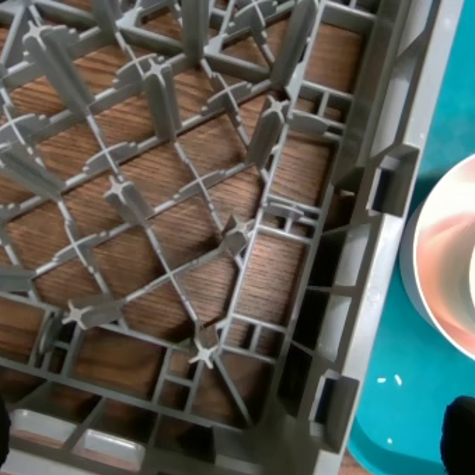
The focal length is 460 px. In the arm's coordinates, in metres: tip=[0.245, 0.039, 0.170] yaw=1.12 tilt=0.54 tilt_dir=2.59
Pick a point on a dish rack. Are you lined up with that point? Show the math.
Dish rack: at (129, 238)
Where the gripper would land: (208, 339)
Gap right in the picture ≈ -0.047 m
Gap up in the picture ≈ 0.056 m
Picture right, in the arm's axes = (cos(yaw), sin(yaw)) = (cos(1.12), sin(1.12)) = (0.436, 0.900)
Picture up, in the arm's axes = (-sin(yaw), cos(yaw)) = (-0.900, 0.436)
Move = gap right * picture right + gap up * picture up = -0.047 * (0.436, 0.900) + 0.056 * (-0.900, 0.436) = (-0.071, -0.018) m
New position = tip + move = (0.245, 0.039) + (-0.071, -0.018) = (0.174, 0.021) m
Distance to move = sqrt((-0.071)^2 + (-0.018)^2) = 0.073 m
Lined up (within 0.02 m)? 0.073 >= 0.02, so no
